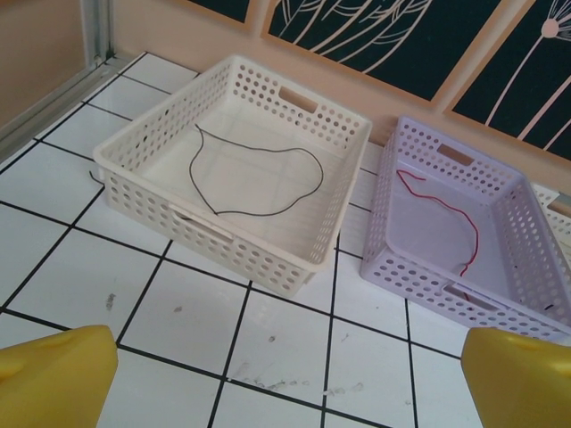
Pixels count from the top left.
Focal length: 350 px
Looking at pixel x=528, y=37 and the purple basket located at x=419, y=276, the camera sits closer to the purple basket located at x=419, y=276.
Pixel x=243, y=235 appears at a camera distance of 0.33 m.
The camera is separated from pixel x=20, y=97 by 0.48 m.
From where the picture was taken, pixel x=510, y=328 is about 0.43 m away.
